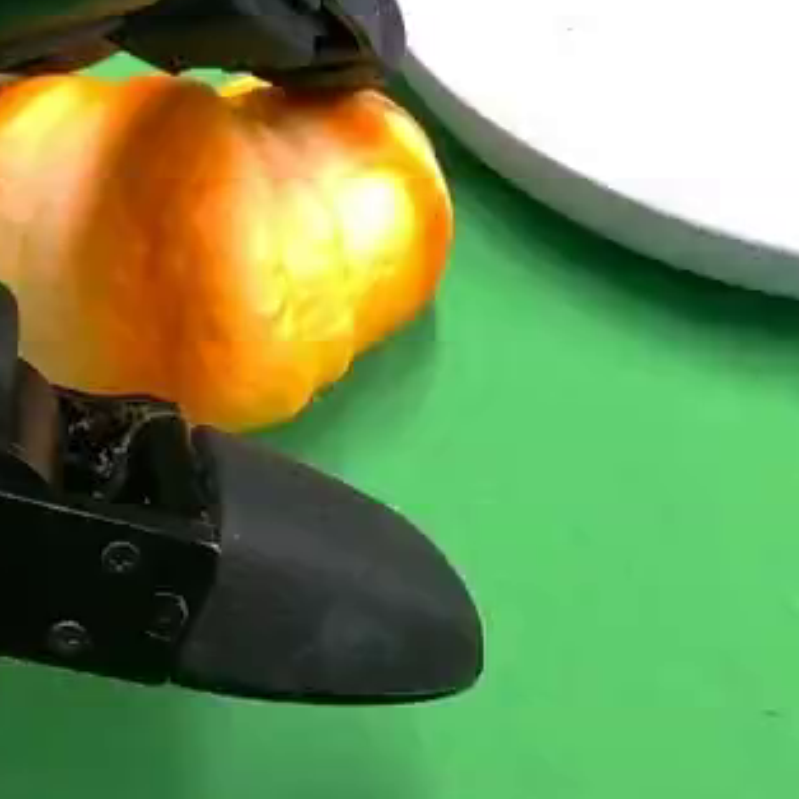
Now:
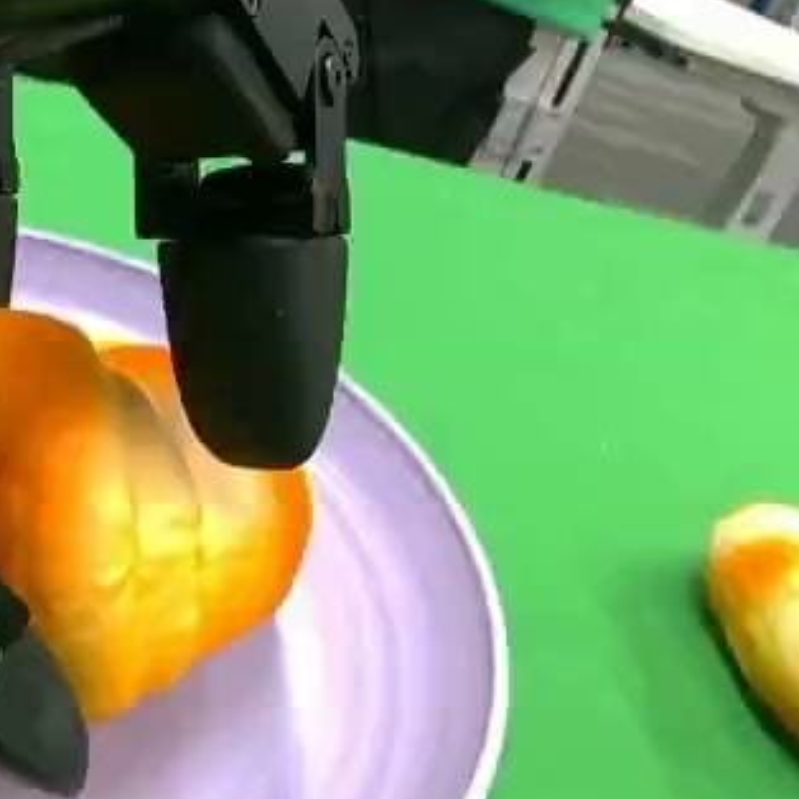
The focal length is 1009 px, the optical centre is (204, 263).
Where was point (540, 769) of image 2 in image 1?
out of view
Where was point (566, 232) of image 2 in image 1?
out of view
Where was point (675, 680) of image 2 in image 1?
out of view
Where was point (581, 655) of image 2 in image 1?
out of view
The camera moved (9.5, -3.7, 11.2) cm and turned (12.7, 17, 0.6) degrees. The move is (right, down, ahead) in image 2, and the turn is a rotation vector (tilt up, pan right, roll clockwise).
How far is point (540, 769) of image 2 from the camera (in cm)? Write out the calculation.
Match in image 1: out of view, so can't triangulate
Estimated depth ≈ 19.3 cm
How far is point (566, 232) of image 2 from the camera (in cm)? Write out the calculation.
Match in image 1: out of view, so can't triangulate
Estimated depth ≈ 49.4 cm
